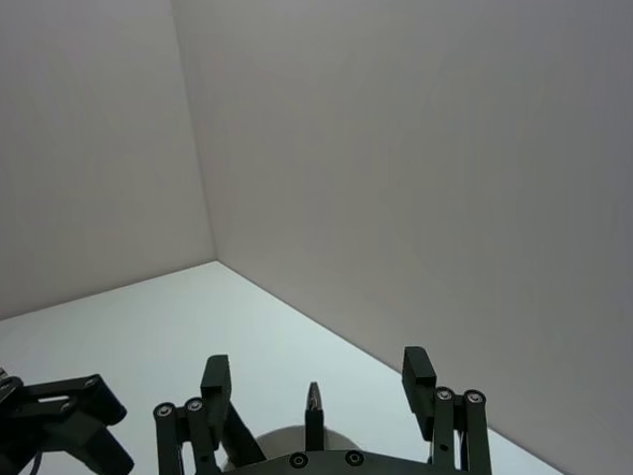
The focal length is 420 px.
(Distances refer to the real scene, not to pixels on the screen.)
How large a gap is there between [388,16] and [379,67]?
1.70 inches

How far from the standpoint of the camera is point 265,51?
559mm

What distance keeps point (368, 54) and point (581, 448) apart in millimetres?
385

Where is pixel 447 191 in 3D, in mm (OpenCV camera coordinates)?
(115, -40, 376)

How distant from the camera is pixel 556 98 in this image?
11.14 inches

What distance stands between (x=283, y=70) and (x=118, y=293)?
53.9 centimetres

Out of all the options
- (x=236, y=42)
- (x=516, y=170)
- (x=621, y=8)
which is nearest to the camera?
(x=621, y=8)

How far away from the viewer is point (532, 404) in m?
0.356

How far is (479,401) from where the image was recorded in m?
0.143

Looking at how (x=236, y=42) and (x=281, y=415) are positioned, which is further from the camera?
(x=236, y=42)

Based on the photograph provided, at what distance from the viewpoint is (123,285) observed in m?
0.847

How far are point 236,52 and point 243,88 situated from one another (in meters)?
0.052

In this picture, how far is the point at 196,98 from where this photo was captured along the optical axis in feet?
2.636

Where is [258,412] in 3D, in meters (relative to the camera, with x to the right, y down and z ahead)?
(-0.063, 0.188, 0.452)

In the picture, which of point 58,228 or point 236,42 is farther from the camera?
point 58,228

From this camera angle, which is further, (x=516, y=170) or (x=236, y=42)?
(x=236, y=42)

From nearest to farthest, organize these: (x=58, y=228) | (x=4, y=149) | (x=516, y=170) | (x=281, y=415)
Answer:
(x=516, y=170), (x=281, y=415), (x=4, y=149), (x=58, y=228)

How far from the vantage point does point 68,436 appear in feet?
0.403

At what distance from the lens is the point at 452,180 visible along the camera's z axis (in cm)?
36.8

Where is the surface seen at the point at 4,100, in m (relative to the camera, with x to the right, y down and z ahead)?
(-0.507, -0.223, 0.673)

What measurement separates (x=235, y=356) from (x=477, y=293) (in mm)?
327

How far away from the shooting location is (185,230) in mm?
900

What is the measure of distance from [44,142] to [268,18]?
46.4cm
